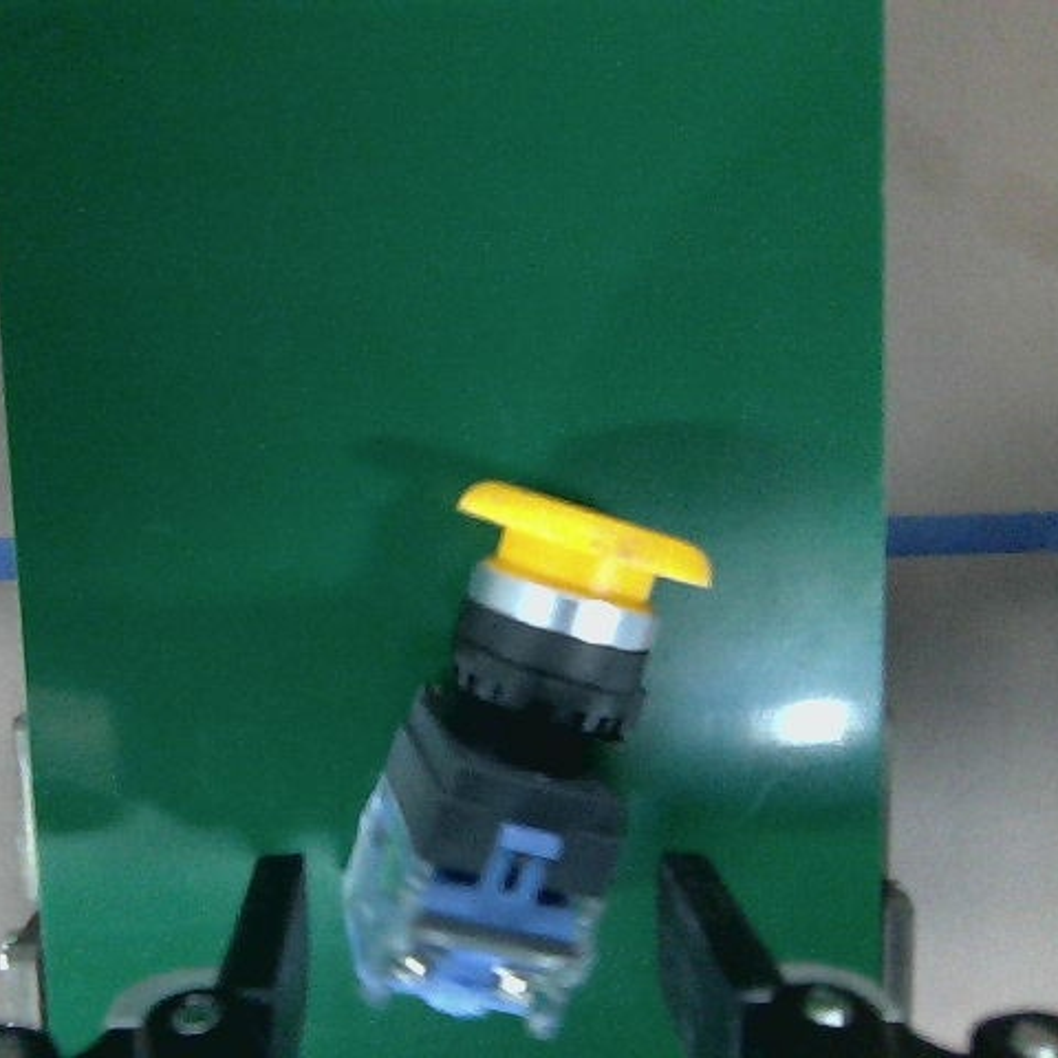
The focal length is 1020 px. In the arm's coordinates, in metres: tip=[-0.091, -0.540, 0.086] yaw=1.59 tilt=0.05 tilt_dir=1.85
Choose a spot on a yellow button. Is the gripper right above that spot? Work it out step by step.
Yellow button: at (530, 772)
Where the gripper would land: (490, 899)
Error right in the image: about 0.005 m
Error up in the image: about 0.023 m
Image right, in the arm's axes = (cos(yaw), sin(yaw)) = (cos(1.59), sin(1.59)) = (-0.019, 1.000)
Image up, in the arm's axes = (-sin(yaw), cos(yaw)) = (-1.000, -0.019)
Move = error right * image right + error up * image up = 0.005 * (-0.019, 1.000) + 0.023 * (-1.000, -0.019) = (-0.023, 0.005) m
Target = tip + move = (-0.091, -0.540) + (-0.023, 0.005) = (-0.114, -0.535) m
Distance to move = sqrt((-0.023)^2 + 0.005^2) = 0.024 m
Lined up (within 0.02 m)? 0.024 >= 0.02, so no
